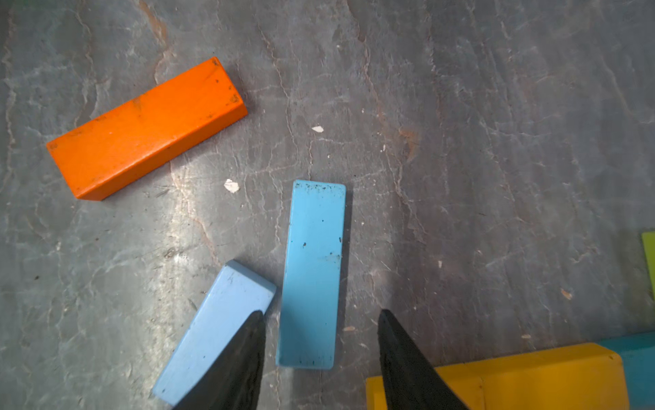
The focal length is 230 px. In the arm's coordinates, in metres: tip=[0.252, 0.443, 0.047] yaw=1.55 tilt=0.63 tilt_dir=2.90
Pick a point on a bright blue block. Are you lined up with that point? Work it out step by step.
Bright blue block: at (314, 270)
Going straight down, the gripper lands at: (316, 312)
Offset right in the picture ≈ -0.002 m
Offset up in the picture ≈ 0.019 m
Picture right, in the arm's axes = (cos(yaw), sin(yaw)) = (cos(1.55), sin(1.55)) = (0.021, 1.000)
Picture up, in the arm's axes = (-sin(yaw), cos(yaw)) = (-1.000, 0.021)
Move = offset right × picture right + offset up × picture up = -0.002 × (0.021, 1.000) + 0.019 × (-1.000, 0.021) = (-0.019, -0.002) m
New position = tip + move = (0.252, 0.443) + (-0.019, -0.002) = (0.233, 0.441) m
Distance to move = √((-0.019)² + (-0.002)²) = 0.019 m
Lined up (within 0.02 m)? 0.019 < 0.02, so yes
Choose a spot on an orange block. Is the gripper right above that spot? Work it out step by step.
Orange block: at (145, 128)
Going straight down, the gripper lands at: (316, 312)
Offset right in the picture ≈ -0.087 m
Offset up in the picture ≈ 0.083 m
Picture right, in the arm's axes = (cos(yaw), sin(yaw)) = (cos(1.55), sin(1.55)) = (0.021, 1.000)
Picture up, in the arm's axes = (-sin(yaw), cos(yaw)) = (-1.000, 0.021)
Move = offset right × picture right + offset up × picture up = -0.087 × (0.021, 1.000) + 0.083 × (-1.000, 0.021) = (-0.085, -0.085) m
New position = tip + move = (0.252, 0.443) + (-0.085, -0.085) = (0.167, 0.358) m
Distance to move = √((-0.085)² + (-0.085)²) = 0.120 m
Lined up (within 0.02 m)? 0.120 ≥ 0.02, so no
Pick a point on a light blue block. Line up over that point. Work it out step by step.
Light blue block: at (216, 330)
Going straight down, the gripper lands at: (316, 312)
Offset right in the picture ≈ -0.048 m
Offset up in the picture ≈ -0.006 m
Picture right, in the arm's axes = (cos(yaw), sin(yaw)) = (cos(1.55), sin(1.55)) = (0.021, 1.000)
Picture up, in the arm's axes = (-sin(yaw), cos(yaw)) = (-1.000, 0.021)
Move = offset right × picture right + offset up × picture up = -0.048 × (0.021, 1.000) + (-0.006) × (-1.000, 0.021) = (0.005, -0.048) m
New position = tip + move = (0.252, 0.443) + (0.005, -0.048) = (0.257, 0.395) m
Distance to move = √(0.005² + (-0.048)²) = 0.048 m
Lined up before the move (within 0.02 m)? 0.048 ≥ 0.02, so no
